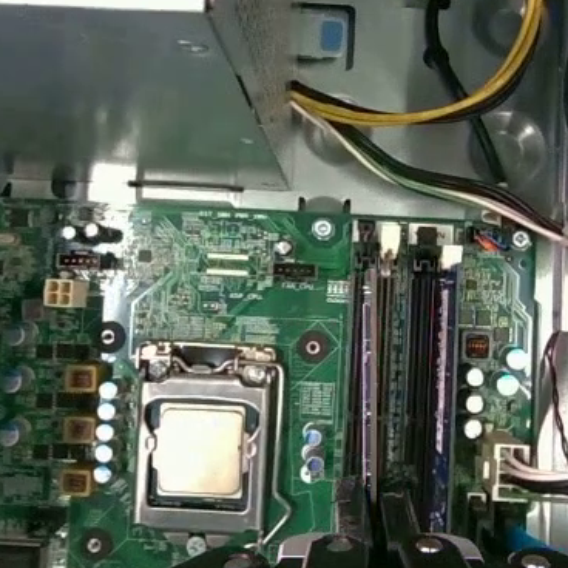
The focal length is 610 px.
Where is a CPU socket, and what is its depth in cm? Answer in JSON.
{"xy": [207, 425], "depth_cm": 21.6}
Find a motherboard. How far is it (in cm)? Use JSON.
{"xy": [131, 389], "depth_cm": 22.1}
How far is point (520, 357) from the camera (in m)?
0.216
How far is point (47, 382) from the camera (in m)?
0.223
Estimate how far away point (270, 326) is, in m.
0.224
